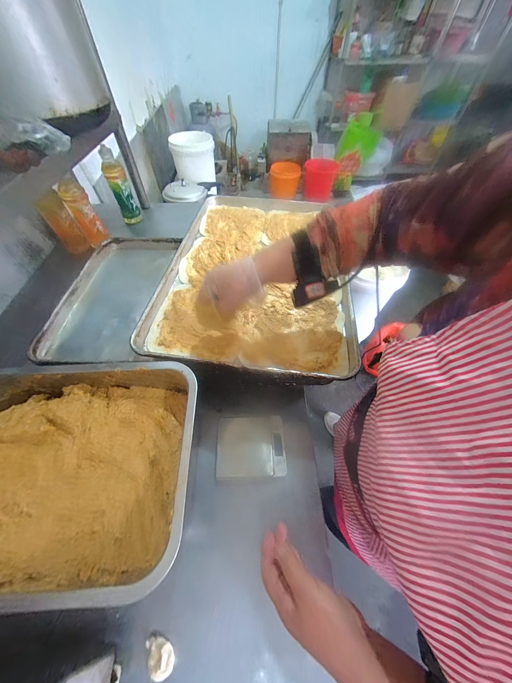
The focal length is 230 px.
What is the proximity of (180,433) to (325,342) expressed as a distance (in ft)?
0.99

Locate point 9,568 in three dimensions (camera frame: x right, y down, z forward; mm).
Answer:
(-273, 251, 256)

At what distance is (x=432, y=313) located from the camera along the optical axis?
23.8 cm

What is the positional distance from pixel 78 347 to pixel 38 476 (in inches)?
9.44

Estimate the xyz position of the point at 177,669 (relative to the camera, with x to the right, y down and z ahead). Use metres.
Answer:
(-0.101, 0.421, 0.297)

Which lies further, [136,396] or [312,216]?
[312,216]

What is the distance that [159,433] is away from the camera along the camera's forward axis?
378mm

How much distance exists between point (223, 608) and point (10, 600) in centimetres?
26.3

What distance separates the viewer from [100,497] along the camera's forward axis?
319 mm

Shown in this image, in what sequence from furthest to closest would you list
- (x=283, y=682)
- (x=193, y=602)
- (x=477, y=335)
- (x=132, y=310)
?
1. (x=132, y=310)
2. (x=193, y=602)
3. (x=283, y=682)
4. (x=477, y=335)

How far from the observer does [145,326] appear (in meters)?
0.44

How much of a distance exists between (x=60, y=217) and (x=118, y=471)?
2.583 feet

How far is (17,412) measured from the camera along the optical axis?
0.35 m

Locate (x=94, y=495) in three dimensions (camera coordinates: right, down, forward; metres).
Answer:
(-0.223, 0.212, 0.320)

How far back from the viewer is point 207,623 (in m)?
0.33

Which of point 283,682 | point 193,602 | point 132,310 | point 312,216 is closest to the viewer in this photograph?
point 283,682

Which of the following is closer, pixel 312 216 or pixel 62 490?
pixel 62 490

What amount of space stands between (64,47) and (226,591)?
1.06 m

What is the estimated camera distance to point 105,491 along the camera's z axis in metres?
0.32

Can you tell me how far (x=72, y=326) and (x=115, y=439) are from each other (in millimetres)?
296

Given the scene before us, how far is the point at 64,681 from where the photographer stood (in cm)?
23.0

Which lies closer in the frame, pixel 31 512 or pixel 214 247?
pixel 31 512

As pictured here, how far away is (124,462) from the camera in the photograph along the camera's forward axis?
34.3cm
